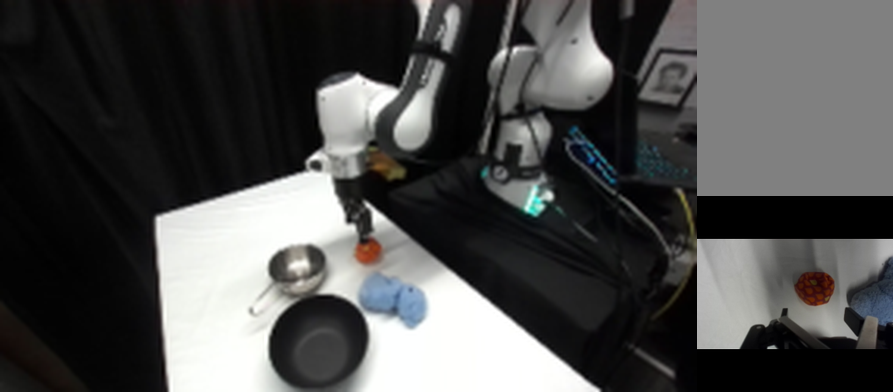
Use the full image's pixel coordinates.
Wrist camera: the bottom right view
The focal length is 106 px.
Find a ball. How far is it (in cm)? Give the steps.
Location: (814, 288)
Edge pixels: (795, 289), (833, 289)
Span in the image = 833 - 795 = 38 px
Real span ≈ 6.6 cm
Depth = focal length * real span / span in the image = 106 * 6.6 / 38 = 18.4 cm
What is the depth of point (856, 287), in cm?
22.9
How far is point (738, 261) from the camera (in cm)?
20.6
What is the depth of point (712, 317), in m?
0.229
